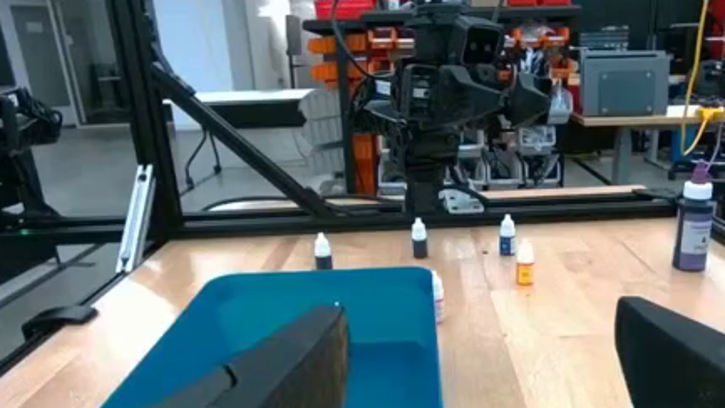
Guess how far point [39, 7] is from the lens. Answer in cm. ~409.5 cm
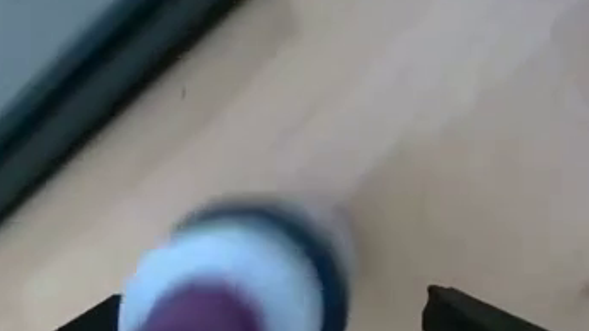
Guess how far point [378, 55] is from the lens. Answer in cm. ~16.4 cm
